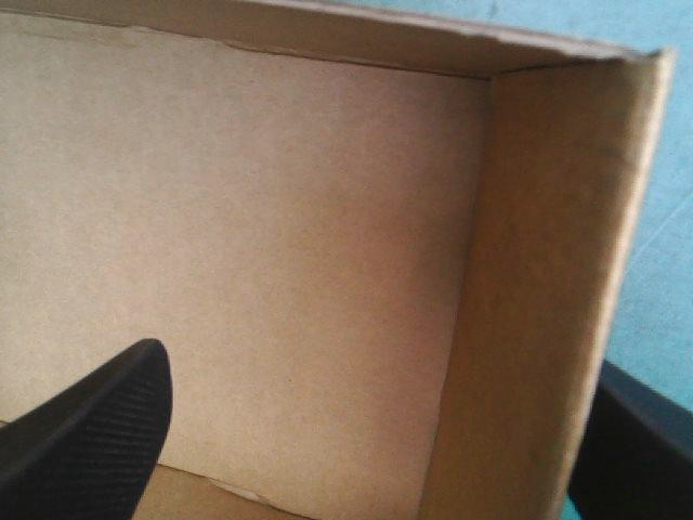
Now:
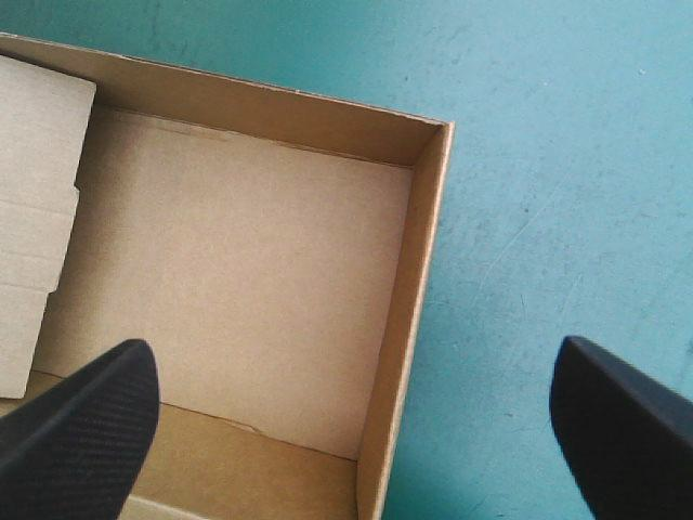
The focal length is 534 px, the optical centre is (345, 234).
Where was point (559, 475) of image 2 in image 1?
out of view
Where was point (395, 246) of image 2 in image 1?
[458, 224]
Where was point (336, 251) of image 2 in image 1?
[353, 237]
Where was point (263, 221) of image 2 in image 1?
[225, 191]
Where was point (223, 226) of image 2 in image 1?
[162, 204]
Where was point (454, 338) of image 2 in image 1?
hidden
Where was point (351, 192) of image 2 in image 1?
[371, 130]
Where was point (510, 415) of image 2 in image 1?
hidden
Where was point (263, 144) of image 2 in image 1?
[204, 49]
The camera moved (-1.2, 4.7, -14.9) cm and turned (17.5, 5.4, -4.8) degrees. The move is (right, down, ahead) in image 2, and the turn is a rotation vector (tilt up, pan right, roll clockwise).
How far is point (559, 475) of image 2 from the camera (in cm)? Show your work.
Same point in image 1: out of view, so can't triangulate
Depth ≈ 30.5 cm
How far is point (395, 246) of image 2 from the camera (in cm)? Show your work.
Same point in image 1: (458, 224)
Lens distortion: small
With the camera's turn undone = (458, 224) rotated by (-17.5, -5.4, 4.8) degrees = (403, 398)
Disparity in y = 398 − 246 = 152 px
Pixels from centre = 398 − 234 = 164 px
Depth = (focal length × move down − pixels from centre × move ahead) ÷ disparity = (534 × 4.7 − 164 × (-14.9)) ÷ 152 = (2509.8 − (-2443.6)) ÷ 152 = 4953.4 ÷ 152 = 32.6 cm
